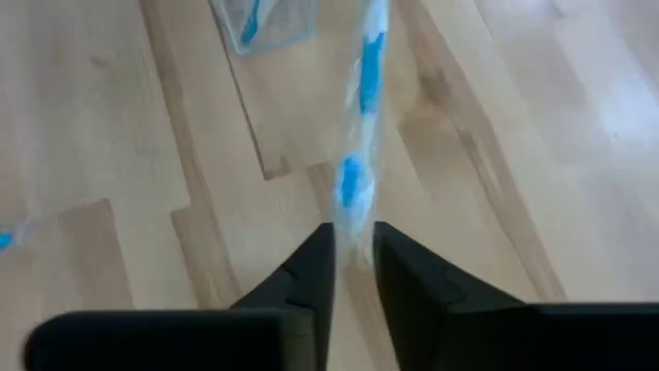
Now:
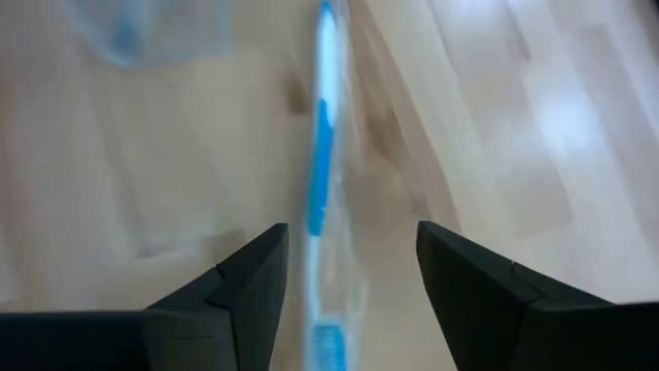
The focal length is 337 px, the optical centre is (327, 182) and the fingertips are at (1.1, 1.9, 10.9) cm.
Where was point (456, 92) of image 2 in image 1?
[494, 50]
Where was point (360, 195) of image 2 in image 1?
[417, 136]
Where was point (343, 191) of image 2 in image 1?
[400, 132]
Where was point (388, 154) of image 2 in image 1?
[438, 102]
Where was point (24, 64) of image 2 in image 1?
[192, 55]
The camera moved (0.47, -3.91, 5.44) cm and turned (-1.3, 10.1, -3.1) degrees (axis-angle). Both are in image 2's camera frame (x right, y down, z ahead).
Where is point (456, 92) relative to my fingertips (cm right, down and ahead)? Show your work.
Match in image 1: (494, 50)
Lens distortion: small
With the camera's turn undone = (494, 50) rotated by (1.3, -10.1, 3.1) degrees = (433, 58)
Shift in y = 58 - 92 = -34 px
Pixels from centre = 58 - 182 = -124 px
Depth = (focal length * move down - pixels from centre * move ahead) / shift = (337 * (-3.91) - (-124) * 5.44) / (-34) = (-1317.67 - (-674.56)) / (-34) = -643.11 / (-34) = 18.9 cm
Right of the camera = (x - centre x) * depth / focal length = (456 - 327) * 18.9 / 337 = 7.2 cm
Down from the camera = (y - centre y) * depth / focal length = (92 - 182) * 18.9 / 337 = -5.0 cm
Offset = (right, down, depth) - fingertips = (7.2, -5.0, 18.9) - (1.1, 1.9, 10.9) = (6.1, -6.9, 8.0) cm
Between the fingers? no
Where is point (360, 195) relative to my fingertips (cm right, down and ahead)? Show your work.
Match in image 1: (417, 136)
Lens distortion: small
With the camera's turn undone = (417, 136) rotated by (1.3, -10.1, 3.1) degrees = (358, 133)
Shift in y = 133 - 195 = -62 px
Pixels from centre = 133 - 182 = -49 px
Depth = (focal length * move down - pixels from centre * move ahead) / shift = (337 * (-3.91) - (-49) * 5.44) / (-62) = (-1317.67 - (-266.56)) / (-62) = -1051.11 / (-62) = 17.0 cm
Right of the camera = (x - centre x) * depth / focal length = (360 - 327) * 17.0 / 337 = 1.7 cm
Down from the camera = (y - centre y) * depth / focal length = (195 - 182) * 17.0 / 337 = 0.7 cm
Offset = (right, down, depth) - fingertips = (1.7, 0.7, 17.0) - (1.1, 1.9, 10.9) = (0.6, -1.2, 6.1) cm
Between the fingers? no
